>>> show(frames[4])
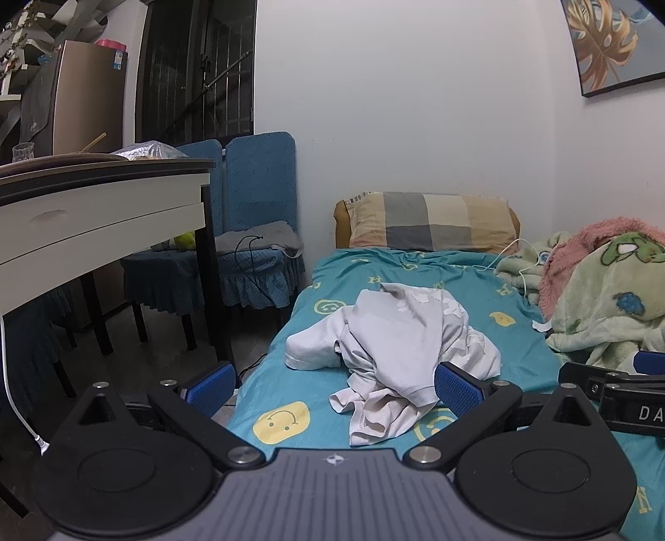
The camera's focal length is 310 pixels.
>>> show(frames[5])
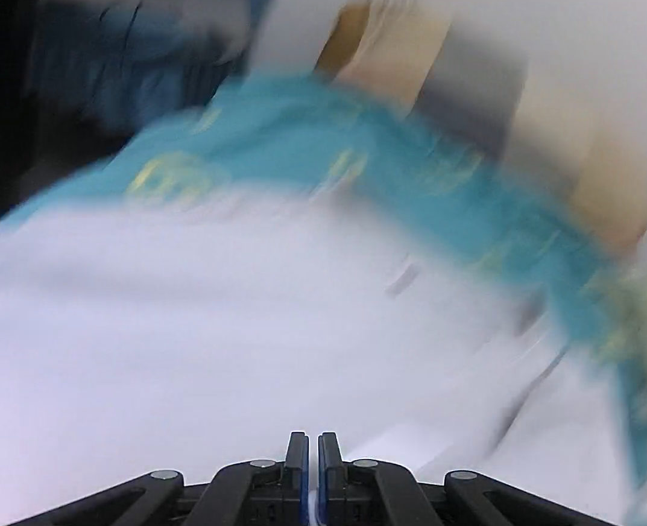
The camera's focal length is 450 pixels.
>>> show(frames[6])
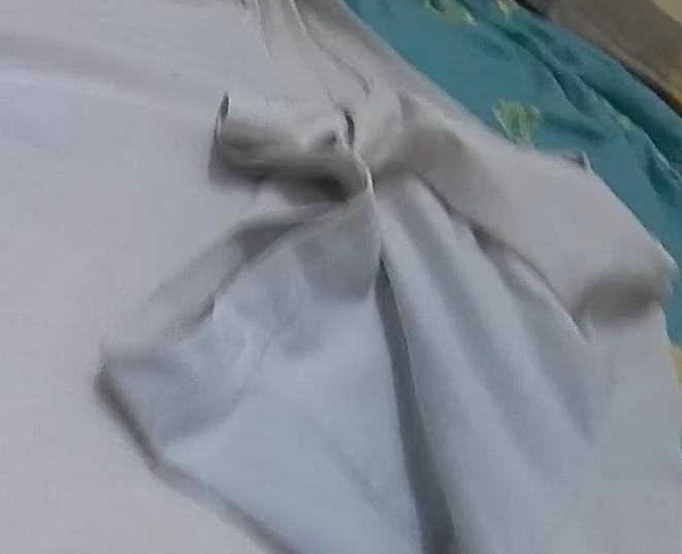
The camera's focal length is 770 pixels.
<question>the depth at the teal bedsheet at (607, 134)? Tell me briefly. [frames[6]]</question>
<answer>The camera is 59.7 cm from the teal bedsheet at (607, 134).</answer>
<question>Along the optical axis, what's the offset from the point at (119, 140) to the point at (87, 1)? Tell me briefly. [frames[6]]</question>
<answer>The point at (87, 1) is 5.5 cm farther back.</answer>
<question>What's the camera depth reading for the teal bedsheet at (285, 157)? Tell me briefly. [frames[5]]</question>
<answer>It's roughly 40.7 cm from the lens.</answer>
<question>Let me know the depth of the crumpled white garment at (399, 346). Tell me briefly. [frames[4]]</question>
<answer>Roughly 40.8 cm from the viewpoint.</answer>
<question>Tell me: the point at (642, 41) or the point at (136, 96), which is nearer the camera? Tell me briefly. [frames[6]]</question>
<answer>The nearer one is the point at (136, 96).</answer>
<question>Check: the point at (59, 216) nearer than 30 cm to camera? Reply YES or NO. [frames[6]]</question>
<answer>YES</answer>
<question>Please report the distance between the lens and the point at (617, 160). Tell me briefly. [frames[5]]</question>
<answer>Depth: 75.5 cm.</answer>
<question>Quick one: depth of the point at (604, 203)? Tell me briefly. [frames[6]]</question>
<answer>The point at (604, 203) sits about 28.6 cm away.</answer>
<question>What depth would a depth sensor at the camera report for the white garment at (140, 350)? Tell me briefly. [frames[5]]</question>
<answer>I'd say 18.1 cm.</answer>
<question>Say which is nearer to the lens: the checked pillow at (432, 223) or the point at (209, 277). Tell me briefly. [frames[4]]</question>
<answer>The point at (209, 277) is closest.</answer>
